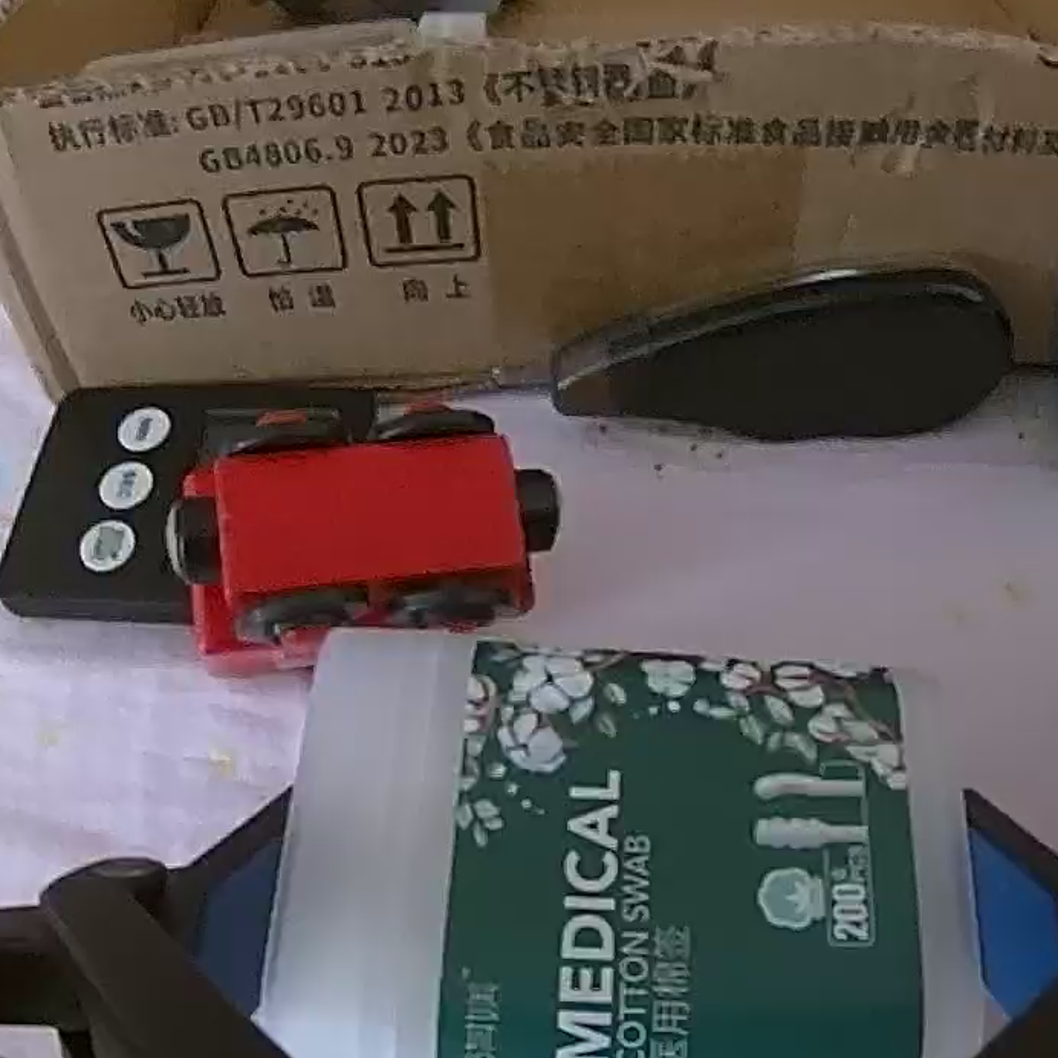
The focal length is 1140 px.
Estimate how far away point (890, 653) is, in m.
0.191
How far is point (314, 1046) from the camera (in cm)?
10.8
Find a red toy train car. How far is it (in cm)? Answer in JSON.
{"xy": [358, 551], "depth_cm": 14.5}
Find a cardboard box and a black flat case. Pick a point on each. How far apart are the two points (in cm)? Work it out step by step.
Cardboard box: at (619, 182), depth ≈ 18.3 cm
Black flat case: at (785, 352), depth ≈ 20.0 cm
Offset across the image ≈ 3.9 cm
Depth offset = 20.0 − 18.3 = 1.7 cm
Distance = √(offset across the image² + depth offset²) = √(3.9² + 1.7²) = 4.3 cm
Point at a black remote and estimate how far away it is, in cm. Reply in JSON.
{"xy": [97, 505], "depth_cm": 19.3}
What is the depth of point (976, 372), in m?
0.206
